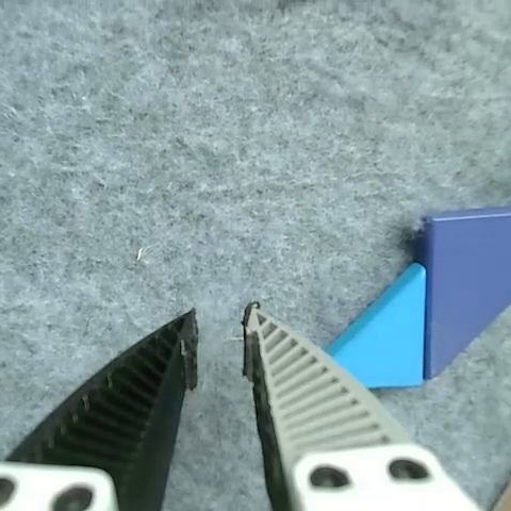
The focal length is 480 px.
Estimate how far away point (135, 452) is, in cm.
8.5
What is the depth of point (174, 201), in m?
0.134
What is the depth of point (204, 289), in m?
0.139
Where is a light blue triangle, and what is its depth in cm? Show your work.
Location: (382, 343)
Opposite edges: (371, 305), (422, 358)
Span in the image = √((422 - 371)² + (358 - 305)²) = 74 px
Physical span ≈ 2.0 cm
Distance = focal length × physical span / span in the image = 480 × 2.0 / 74 = 13.0 cm
